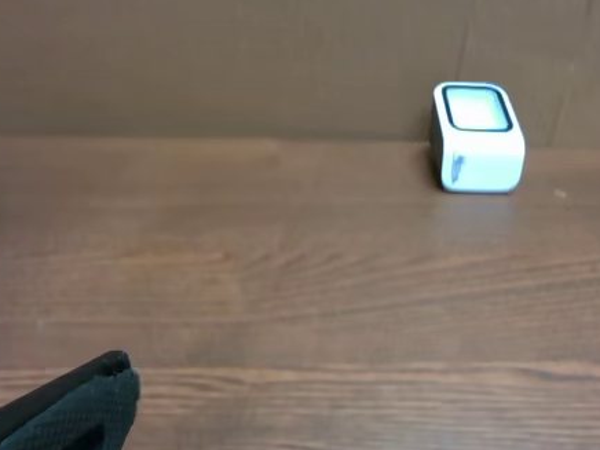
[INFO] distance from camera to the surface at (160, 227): 436mm
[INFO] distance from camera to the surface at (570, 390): 266mm
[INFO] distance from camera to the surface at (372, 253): 391mm
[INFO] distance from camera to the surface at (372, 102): 583mm
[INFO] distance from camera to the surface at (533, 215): 435mm
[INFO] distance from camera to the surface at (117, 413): 95mm
